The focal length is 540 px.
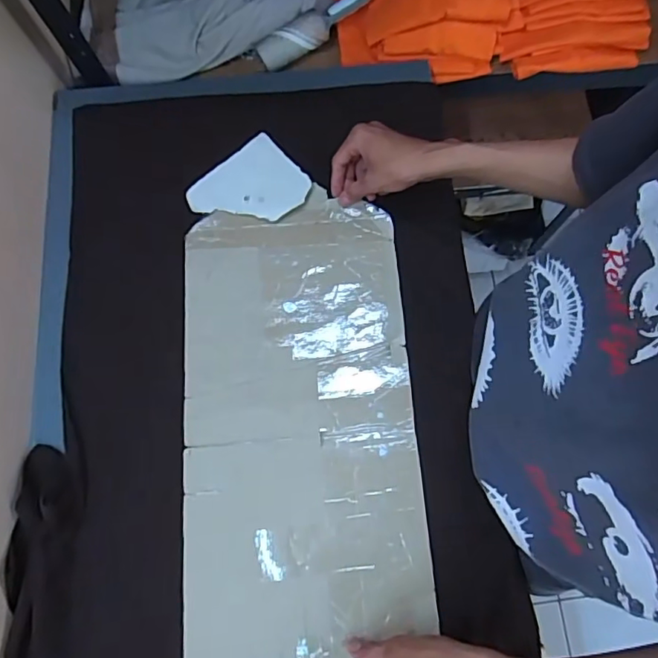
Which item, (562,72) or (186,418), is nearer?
(186,418)

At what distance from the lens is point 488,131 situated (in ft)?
3.847

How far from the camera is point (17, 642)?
22.42 inches

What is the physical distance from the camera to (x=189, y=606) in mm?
574

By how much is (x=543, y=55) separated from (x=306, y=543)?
28.32 inches

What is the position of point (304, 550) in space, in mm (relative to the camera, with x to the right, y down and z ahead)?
(-24, 227, 587)

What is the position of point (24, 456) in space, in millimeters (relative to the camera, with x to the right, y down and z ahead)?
(-325, 134, 615)

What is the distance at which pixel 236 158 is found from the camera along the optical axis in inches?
27.24

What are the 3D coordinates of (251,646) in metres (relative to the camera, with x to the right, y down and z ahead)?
(-0.075, 0.311, 0.571)

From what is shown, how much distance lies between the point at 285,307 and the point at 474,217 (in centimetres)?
104.0

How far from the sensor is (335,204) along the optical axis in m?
0.670

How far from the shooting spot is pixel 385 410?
2.019 feet

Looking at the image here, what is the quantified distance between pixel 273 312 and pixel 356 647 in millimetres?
354

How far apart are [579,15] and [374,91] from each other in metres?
0.315

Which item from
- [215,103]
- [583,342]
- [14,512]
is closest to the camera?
[583,342]

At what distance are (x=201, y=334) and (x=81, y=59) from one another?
394 millimetres

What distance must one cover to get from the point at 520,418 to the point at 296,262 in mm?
338

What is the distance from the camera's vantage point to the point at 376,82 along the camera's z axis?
28.24 inches

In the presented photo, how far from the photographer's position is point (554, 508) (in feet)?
1.357

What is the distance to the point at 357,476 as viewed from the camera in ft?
1.980

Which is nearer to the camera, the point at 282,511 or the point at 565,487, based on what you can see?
the point at 565,487

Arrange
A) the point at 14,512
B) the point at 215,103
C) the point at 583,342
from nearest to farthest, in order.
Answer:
the point at 583,342
the point at 14,512
the point at 215,103

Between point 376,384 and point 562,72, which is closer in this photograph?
point 376,384
